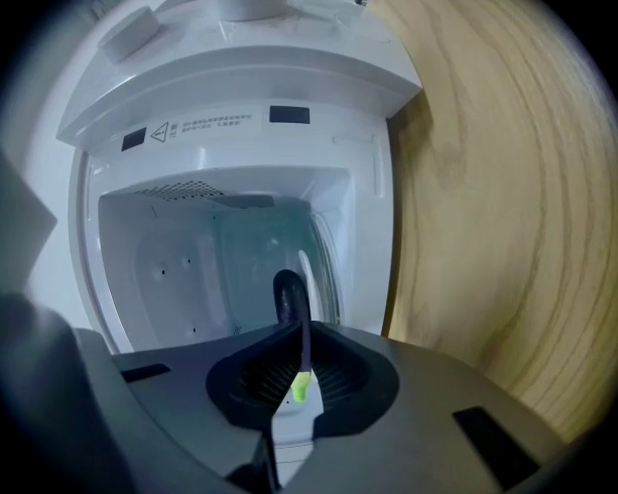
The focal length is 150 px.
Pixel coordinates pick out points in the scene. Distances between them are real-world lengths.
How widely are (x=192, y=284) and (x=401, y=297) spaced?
28.4cm

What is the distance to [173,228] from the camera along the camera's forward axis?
173mm

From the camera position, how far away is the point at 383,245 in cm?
9.2

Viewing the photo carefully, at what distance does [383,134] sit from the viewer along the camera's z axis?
0.081 m

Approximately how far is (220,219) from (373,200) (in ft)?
0.892

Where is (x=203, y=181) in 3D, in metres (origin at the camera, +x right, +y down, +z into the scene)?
(-0.070, -0.043, 0.084)

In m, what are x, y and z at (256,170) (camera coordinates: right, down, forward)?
(-0.029, -0.043, 0.078)

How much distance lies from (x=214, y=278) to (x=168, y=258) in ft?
0.360

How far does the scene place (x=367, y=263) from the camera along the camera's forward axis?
93 mm

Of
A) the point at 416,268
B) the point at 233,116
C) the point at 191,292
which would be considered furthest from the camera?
the point at 191,292

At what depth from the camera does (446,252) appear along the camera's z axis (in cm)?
7.2

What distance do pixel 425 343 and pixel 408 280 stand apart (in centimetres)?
4.7

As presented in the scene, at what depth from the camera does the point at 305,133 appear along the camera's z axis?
7.3 cm

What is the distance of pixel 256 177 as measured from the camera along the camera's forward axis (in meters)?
0.091

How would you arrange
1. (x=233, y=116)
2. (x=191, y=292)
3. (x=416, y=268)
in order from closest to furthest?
(x=233, y=116) → (x=416, y=268) → (x=191, y=292)

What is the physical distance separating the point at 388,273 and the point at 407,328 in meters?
0.052

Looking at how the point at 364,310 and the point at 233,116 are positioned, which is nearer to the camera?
the point at 233,116

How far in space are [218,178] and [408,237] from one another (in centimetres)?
13.7

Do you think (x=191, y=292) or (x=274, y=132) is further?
(x=191, y=292)

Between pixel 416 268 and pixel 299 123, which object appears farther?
pixel 416 268

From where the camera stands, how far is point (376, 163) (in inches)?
3.28

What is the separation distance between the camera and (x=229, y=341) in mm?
65

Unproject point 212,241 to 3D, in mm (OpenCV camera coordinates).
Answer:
(-182, -10, 258)
